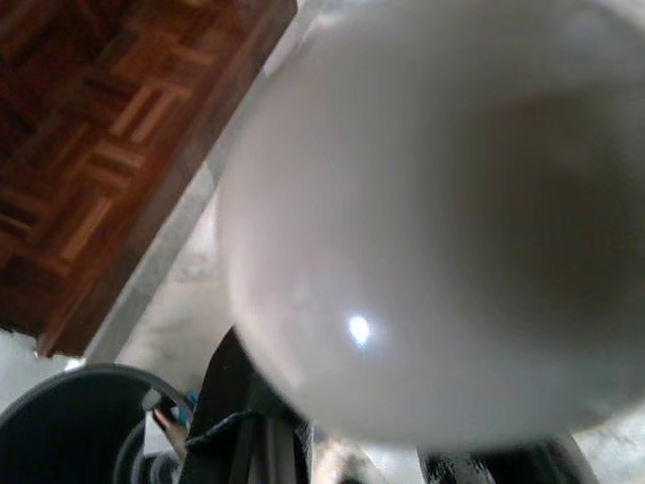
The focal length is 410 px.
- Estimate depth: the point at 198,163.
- 81.1 centimetres, roughly.
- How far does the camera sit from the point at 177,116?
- It's roughly 76.6 centimetres from the lens.
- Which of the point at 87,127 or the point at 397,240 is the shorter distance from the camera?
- That's the point at 397,240.
